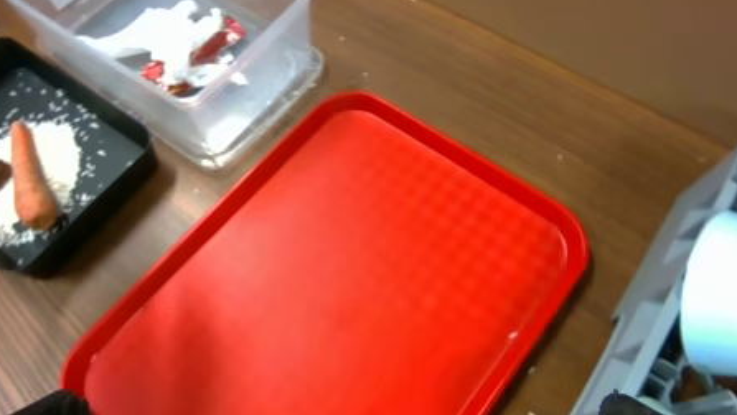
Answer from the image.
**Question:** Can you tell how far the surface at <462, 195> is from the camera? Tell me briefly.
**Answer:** The surface at <462, 195> sits about 51.6 cm away.

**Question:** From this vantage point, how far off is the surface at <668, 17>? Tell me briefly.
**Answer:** I'd say 48.4 cm.

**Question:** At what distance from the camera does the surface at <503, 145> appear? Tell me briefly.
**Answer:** 54.4 cm from the camera.

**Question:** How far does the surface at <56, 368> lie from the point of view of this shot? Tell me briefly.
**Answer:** Roughly 44.7 cm.

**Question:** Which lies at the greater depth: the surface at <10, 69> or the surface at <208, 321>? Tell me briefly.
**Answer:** That would be the surface at <10, 69>.

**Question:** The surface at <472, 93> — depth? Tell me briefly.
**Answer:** Roughly 57.7 cm.

